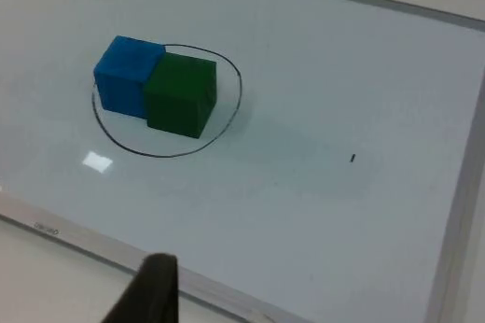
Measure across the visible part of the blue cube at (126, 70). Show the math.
Actual span: about 6.7 cm
Endpoints: (114, 112), (135, 39)
Span in the image = sqrt((135 - 114)^2 + (112 - 39)^2) = 76 px
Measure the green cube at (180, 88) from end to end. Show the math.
Actual span: about 6.7 cm
Endpoints: (172, 132), (187, 56)
Span in the image = sqrt((187 - 172)^2 + (132 - 56)^2) = 77 px
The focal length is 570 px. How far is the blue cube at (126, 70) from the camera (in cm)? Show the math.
Distance = focal length * actual span / span in the image = 570 * 6.7 / 76 = 50.2 cm
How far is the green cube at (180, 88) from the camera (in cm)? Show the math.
Distance = focal length * actual span / span in the image = 570 * 6.7 / 77 = 49.6 cm
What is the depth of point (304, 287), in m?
0.398
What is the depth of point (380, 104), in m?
0.512
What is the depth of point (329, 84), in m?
0.530
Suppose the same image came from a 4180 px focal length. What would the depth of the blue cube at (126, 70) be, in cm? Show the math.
Distance = focal length * actual span / span in the image = 4180 * 6.7 / 76 = 368.5 cm
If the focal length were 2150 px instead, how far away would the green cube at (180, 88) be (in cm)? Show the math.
Distance = focal length * actual span / span in the image = 2150 * 6.7 / 77 = 187.1 cm
